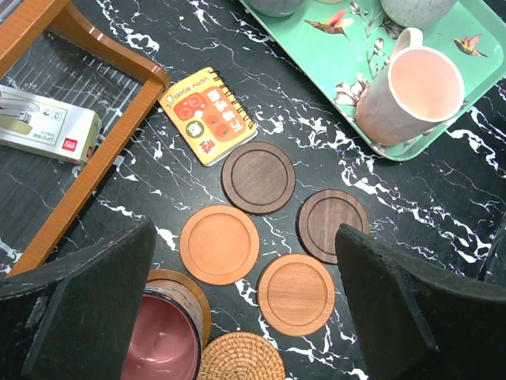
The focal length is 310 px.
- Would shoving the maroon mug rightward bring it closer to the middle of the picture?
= yes
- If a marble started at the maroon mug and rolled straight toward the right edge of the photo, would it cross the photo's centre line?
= yes
